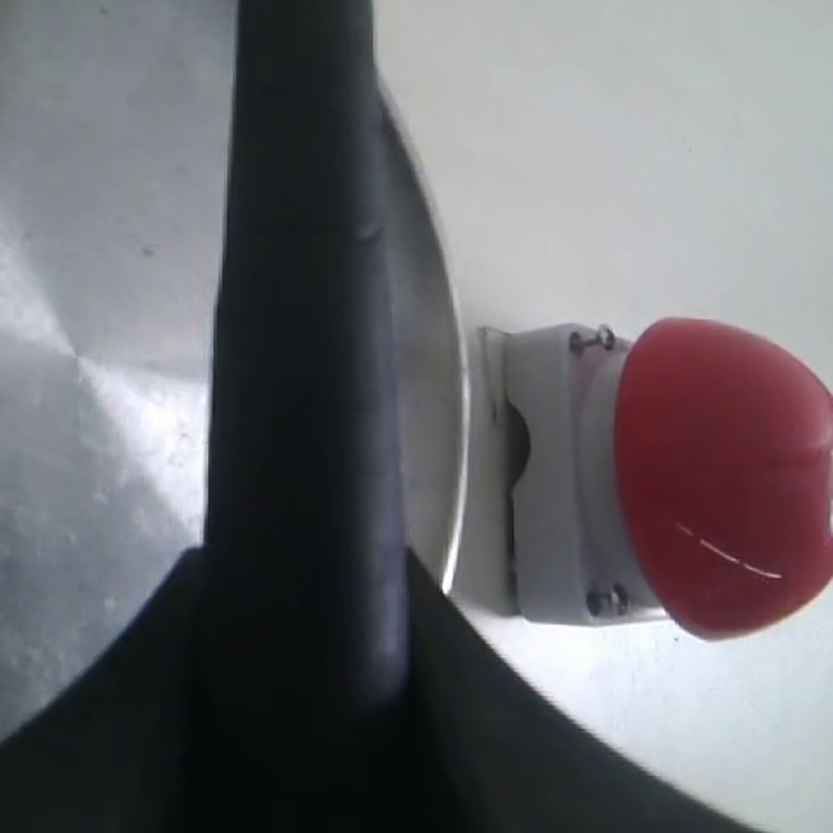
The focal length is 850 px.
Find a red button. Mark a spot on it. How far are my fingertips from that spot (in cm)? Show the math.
Where the fingertips would meet: at (307, 605), depth ≈ 12.0 cm
Red button: at (733, 438), depth ≈ 21.8 cm
Ahead = object depth − fingertip depth = 21.8 − 12.0 = 9.8 cm
Right of the fingertips ≈ 10.9 cm
Down from the fingertips ≈ -1.7 cm
Distance = √(ahead² + right² + down²) = √(9.8² + 10.9² + (-1.7)²) = 14.8 cm
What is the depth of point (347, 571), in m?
0.08
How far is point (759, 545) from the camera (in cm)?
21.9
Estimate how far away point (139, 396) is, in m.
0.17
